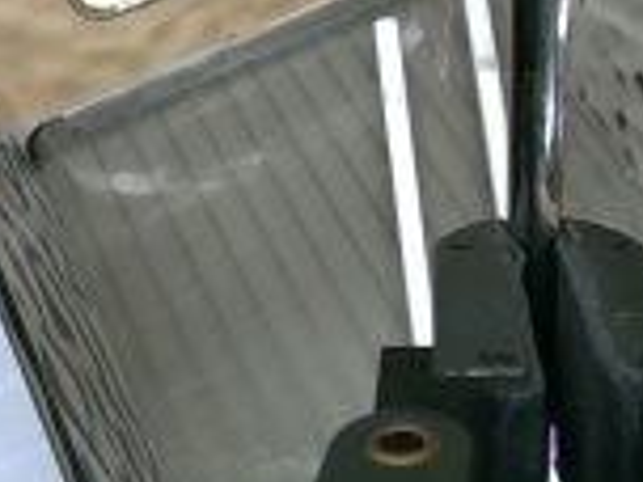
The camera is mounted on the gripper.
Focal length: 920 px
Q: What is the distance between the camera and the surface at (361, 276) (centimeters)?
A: Approximately 24.8 cm.
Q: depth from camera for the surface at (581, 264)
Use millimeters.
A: Its depth is about 91 mm.
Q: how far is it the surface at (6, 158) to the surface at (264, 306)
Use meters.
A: 0.074 m
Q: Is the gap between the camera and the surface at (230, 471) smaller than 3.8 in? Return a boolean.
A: False
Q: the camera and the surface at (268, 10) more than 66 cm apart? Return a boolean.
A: False
